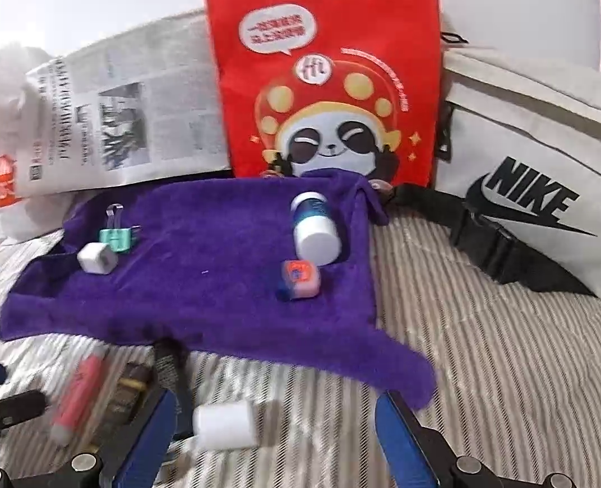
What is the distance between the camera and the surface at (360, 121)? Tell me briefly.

Close to 13.4 in.

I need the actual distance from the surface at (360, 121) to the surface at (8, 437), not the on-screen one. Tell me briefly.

Looks like 17.1 in.

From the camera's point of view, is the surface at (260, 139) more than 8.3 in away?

Yes.

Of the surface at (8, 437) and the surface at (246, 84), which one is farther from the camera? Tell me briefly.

The surface at (246, 84) is further away.

